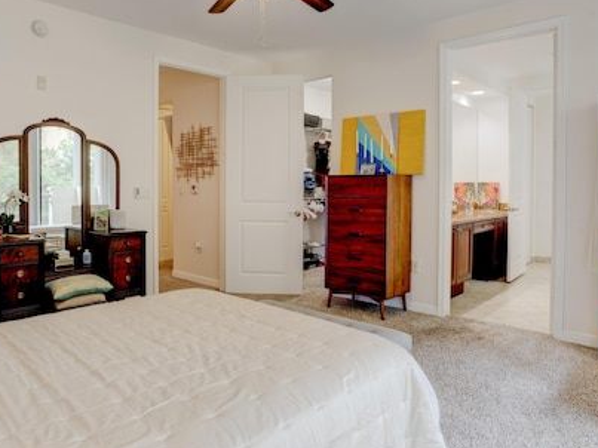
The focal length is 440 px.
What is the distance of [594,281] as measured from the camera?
354cm

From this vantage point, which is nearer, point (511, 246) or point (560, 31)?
point (560, 31)

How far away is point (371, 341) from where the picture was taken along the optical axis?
6.06ft

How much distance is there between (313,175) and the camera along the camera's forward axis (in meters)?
6.82

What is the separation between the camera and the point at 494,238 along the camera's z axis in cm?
583

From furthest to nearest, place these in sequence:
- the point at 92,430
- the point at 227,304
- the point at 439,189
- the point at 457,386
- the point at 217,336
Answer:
1. the point at 439,189
2. the point at 457,386
3. the point at 227,304
4. the point at 217,336
5. the point at 92,430

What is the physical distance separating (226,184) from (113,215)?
143 cm

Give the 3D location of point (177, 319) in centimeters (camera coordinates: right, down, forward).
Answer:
(-58, 44, 208)

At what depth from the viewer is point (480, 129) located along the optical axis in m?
6.81

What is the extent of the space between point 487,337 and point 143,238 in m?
2.96

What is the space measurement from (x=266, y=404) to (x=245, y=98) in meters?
4.07

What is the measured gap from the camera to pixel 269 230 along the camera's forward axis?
4.94 m

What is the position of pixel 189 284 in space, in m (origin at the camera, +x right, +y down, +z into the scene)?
(-1.36, 0.72, 5.42)

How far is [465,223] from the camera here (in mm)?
4972

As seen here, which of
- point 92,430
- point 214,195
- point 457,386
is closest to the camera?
point 92,430

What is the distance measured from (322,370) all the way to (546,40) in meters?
4.44

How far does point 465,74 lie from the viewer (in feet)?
16.9

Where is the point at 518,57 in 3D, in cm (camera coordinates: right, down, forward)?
(247, -191, 512)

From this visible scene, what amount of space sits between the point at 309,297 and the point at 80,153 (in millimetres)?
2726

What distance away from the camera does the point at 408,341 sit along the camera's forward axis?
7.69ft

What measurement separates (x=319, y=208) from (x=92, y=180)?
3661mm

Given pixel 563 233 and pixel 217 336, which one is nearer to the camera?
pixel 217 336

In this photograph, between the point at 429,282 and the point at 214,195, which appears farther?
the point at 214,195
